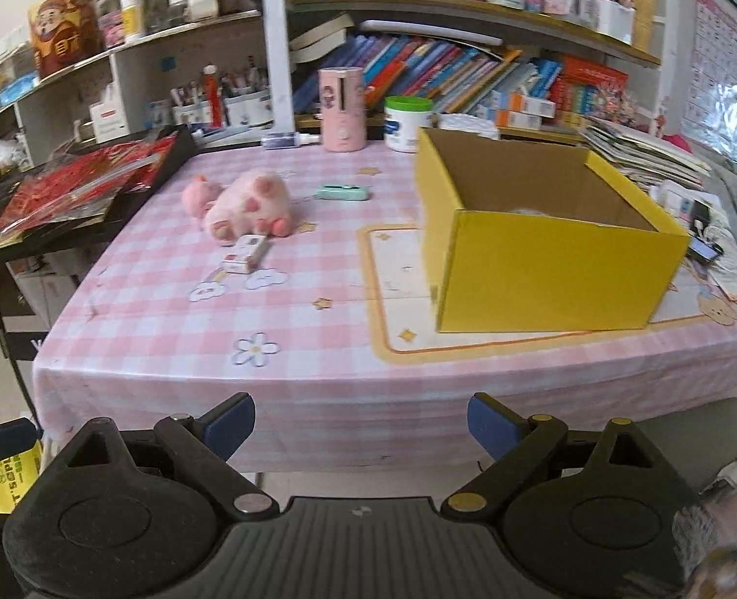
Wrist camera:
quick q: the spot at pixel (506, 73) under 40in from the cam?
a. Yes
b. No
a. Yes
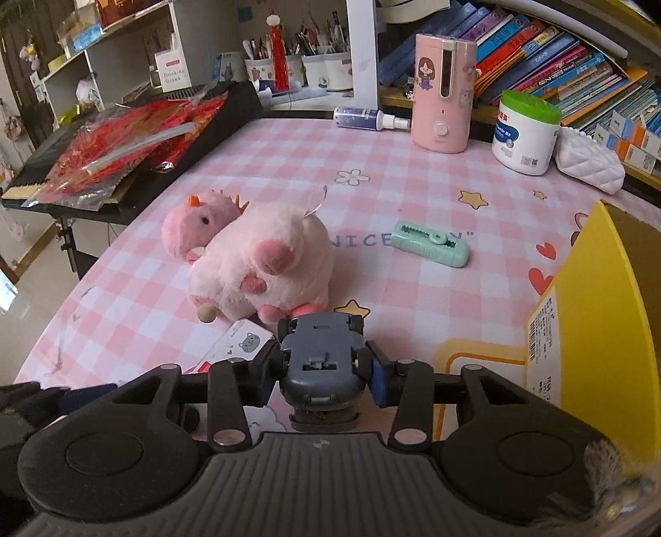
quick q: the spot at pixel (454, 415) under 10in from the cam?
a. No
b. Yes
b. Yes
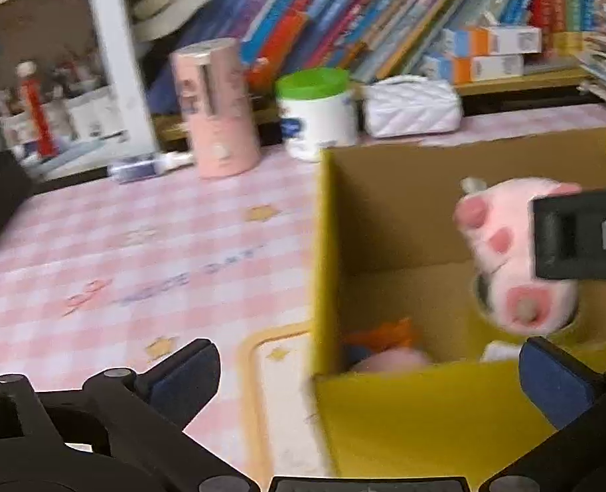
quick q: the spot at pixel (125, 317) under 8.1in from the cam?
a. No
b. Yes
a. No
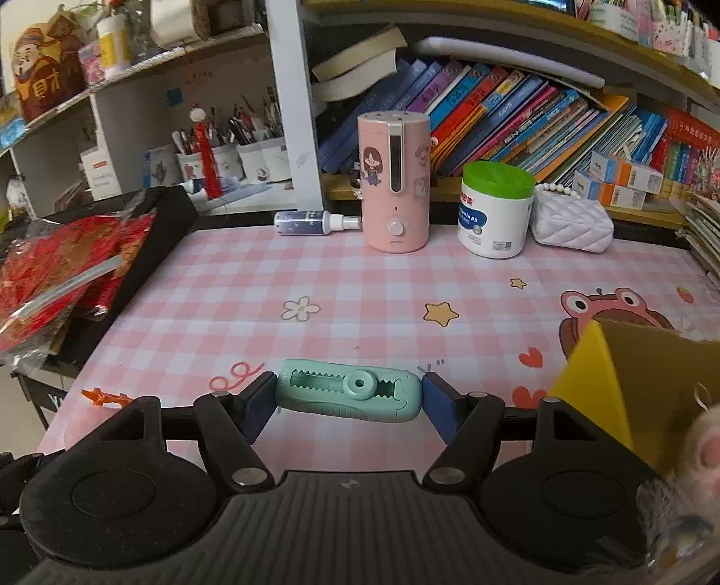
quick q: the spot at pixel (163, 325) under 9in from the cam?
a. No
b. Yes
a. No
